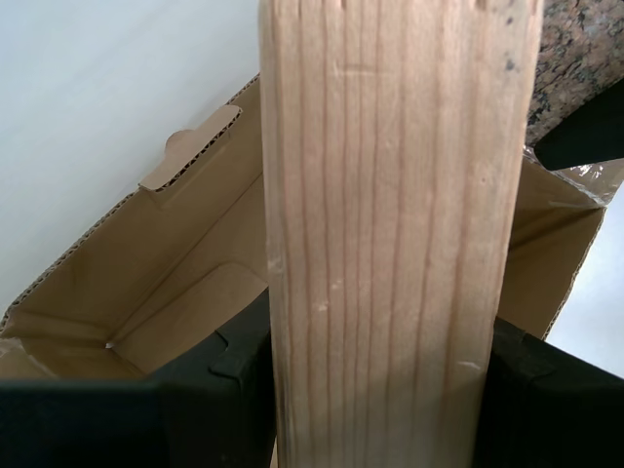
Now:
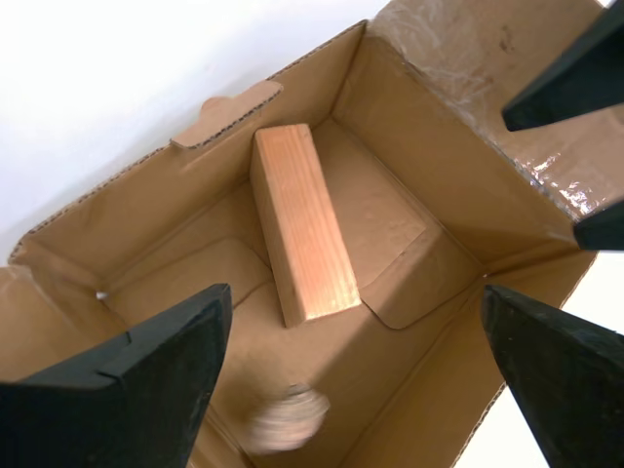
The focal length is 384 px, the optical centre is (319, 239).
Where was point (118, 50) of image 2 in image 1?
[88, 98]
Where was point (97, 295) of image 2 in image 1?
[106, 346]
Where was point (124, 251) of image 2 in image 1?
[122, 297]
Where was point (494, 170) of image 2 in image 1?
hidden
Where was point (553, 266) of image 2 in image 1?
[561, 235]
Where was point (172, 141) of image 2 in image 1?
[140, 186]
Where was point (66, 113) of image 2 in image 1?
[49, 170]
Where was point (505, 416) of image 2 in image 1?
hidden
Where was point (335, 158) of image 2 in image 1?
hidden
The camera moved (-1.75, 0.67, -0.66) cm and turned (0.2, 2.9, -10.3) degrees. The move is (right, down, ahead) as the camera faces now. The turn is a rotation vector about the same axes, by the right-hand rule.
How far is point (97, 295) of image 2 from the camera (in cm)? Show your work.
Same point in image 1: (106, 346)
Lens distortion: small
Corrected for the turn = (106, 346) rotated by (-0.2, -2.9, 10.3) degrees = (63, 308)
Parallax in x = 63 - 97 = -34 px
Pixels from centre = 63 - 319 = -256 px
Depth = (focal length * move right - pixels from centre * move ahead) / parallax = (384 * (-1.75) - (-256) * (-0.66)) / (-34) = (-672 - 168.96) / (-34) = -840.96 / (-34) = 24.7 cm
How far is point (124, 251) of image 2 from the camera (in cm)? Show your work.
Same point in image 1: (122, 297)
Lens distortion: small
Corrected for the turn = (122, 297) rotated by (-0.2, -2.9, 10.3) degrees = (89, 261)
Parallax in x = 89 - 124 = -35 px
Pixels from centre = 89 - 319 = -230 px
Depth = (focal length * move right - pixels from centre * move ahead) / parallax = (384 * (-1.75) - (-230) * (-0.66)) / (-35) = (-672 - 151.8) / (-35) = -823.8 / (-35) = 23.5 cm
